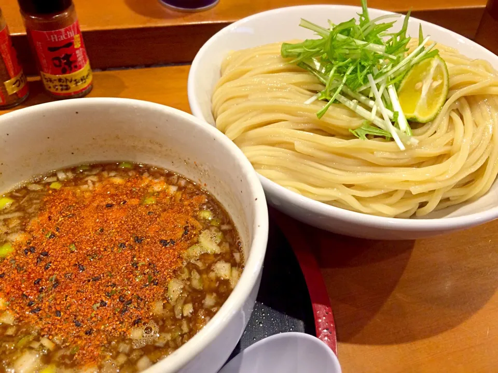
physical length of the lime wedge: 4.3 cm.
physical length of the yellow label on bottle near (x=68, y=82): 3.9 cm.
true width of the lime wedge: 2.9 cm.
